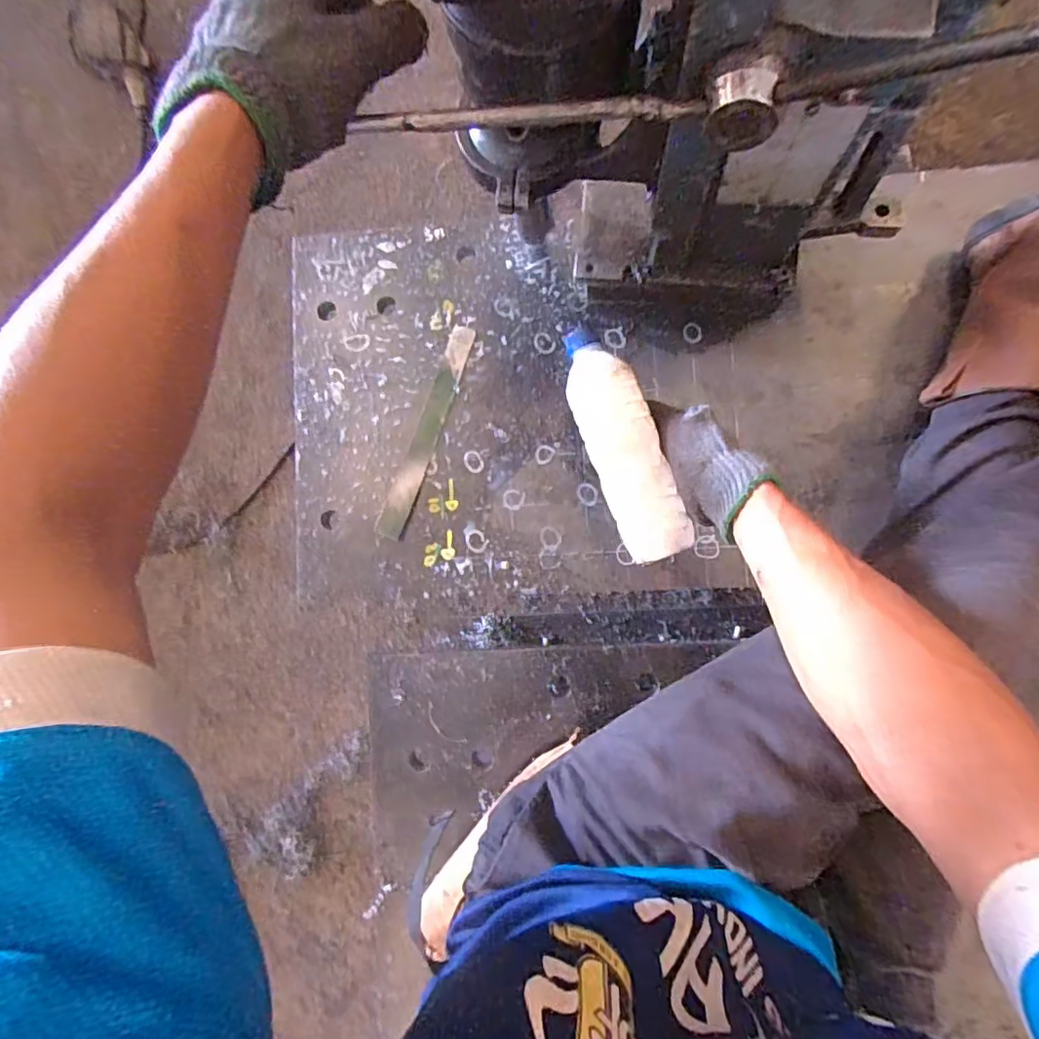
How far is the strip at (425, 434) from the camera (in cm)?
73.0
